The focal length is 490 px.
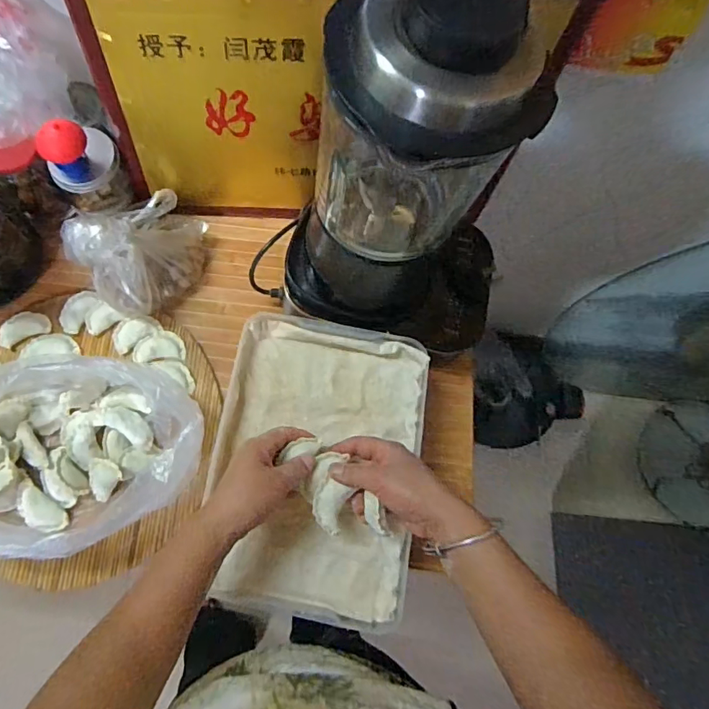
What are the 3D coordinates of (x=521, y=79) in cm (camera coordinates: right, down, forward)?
(10.1, -17.2, 31.4)

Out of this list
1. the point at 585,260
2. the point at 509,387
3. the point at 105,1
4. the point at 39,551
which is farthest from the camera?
the point at 509,387

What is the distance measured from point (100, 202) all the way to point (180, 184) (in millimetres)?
112

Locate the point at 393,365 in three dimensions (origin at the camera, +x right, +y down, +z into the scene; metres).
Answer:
(0.040, 0.010, 0.597)

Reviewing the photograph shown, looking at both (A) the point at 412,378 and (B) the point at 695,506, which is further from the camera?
(B) the point at 695,506

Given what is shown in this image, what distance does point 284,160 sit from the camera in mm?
664

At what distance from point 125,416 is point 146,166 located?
0.333 meters

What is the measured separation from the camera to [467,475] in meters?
0.654

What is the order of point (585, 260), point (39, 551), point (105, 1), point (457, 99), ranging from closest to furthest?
point (457, 99), point (105, 1), point (39, 551), point (585, 260)

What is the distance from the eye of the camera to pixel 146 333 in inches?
24.41

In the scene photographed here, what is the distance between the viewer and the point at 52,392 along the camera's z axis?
577 mm

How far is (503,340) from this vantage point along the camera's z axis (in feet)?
4.064

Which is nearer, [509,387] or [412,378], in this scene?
[412,378]

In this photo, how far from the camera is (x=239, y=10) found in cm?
43.1

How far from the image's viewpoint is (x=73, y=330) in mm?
606

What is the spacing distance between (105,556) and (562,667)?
1.536 ft

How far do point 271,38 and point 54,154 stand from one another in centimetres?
27.7

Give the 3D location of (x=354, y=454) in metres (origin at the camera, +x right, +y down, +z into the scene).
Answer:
(-0.005, 0.099, 0.518)

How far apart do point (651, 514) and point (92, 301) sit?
1441 millimetres

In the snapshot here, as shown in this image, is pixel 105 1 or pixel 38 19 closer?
pixel 105 1

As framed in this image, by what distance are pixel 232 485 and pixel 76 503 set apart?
0.256 metres

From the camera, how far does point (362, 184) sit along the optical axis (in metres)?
0.495

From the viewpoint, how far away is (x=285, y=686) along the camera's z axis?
0.380 m
